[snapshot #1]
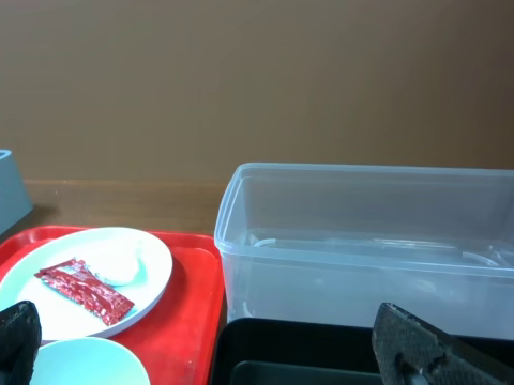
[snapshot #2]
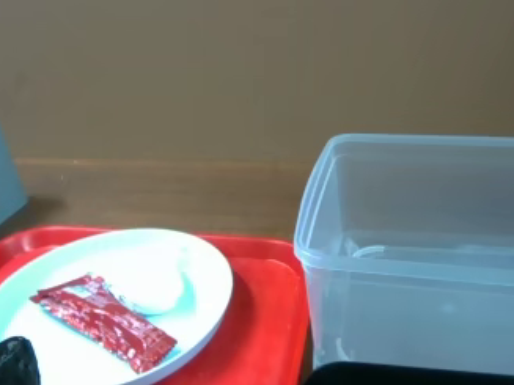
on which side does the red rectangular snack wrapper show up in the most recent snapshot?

left

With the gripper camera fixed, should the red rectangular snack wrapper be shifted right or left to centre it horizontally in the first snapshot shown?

right

